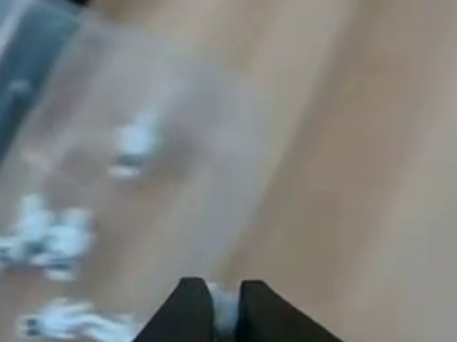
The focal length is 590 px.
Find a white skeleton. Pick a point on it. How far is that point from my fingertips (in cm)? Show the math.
Where the fingertips would meet: pixel (225, 306), depth ≈ 11.0 cm
White skeleton: pixel (139, 131), depth ≈ 29.1 cm
Forward = object depth - fingertip depth = 29.1 - 11.0 = 18.1 cm
Right of the fingertips ≈ -2.6 cm
Down from the fingertips ≈ -5.4 cm
Total distance = √(forward² + right² + down²) = √(18.1² + (-2.6)² + (-5.4)²) = 19.1 cm
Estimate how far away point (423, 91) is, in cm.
26.6
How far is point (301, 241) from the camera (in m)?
0.27
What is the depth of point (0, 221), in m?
0.30
